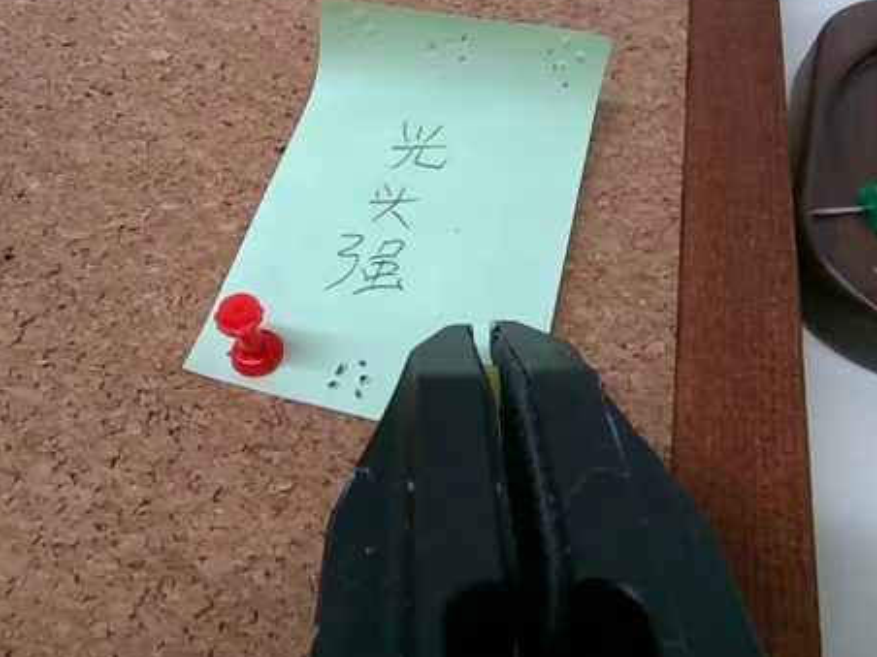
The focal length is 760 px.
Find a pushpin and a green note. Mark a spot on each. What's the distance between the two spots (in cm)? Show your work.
Pushpin: at (257, 347), depth ≈ 11.0 cm
Green note: at (418, 212), depth ≈ 12.7 cm
Offset across the image ≈ 3.2 cm
Depth offset = 12.7 - 11.0 = 1.7 cm
Total distance = √(offset across the image² + depth offset²) = √(3.2² + 1.7²) = 3.6 cm
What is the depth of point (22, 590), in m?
0.094
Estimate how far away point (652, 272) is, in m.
0.121
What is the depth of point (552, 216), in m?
0.126
